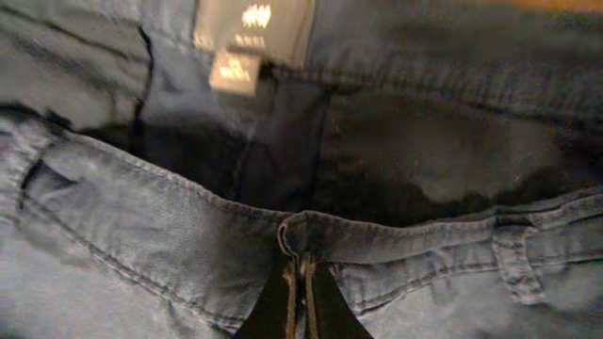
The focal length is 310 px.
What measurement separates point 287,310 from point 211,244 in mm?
59

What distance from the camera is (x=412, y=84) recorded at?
12.0 cm

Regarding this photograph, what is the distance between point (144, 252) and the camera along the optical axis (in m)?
0.12

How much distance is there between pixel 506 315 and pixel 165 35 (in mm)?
179

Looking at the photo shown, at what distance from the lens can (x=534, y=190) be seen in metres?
0.12

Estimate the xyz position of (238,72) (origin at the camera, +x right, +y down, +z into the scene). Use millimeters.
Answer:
(-21, -34, 108)

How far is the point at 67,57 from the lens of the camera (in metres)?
0.12

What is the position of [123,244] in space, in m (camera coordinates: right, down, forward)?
(-0.071, 0.031, 0.124)

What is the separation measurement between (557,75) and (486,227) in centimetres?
6.5

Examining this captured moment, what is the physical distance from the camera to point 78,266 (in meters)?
0.13

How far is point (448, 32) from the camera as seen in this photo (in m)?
0.12

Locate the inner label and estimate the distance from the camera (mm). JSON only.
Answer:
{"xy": [236, 71], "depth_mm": 108}

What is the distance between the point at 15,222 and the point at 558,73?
22.7 cm

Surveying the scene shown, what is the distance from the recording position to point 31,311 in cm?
13.1

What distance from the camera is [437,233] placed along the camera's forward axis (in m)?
0.12
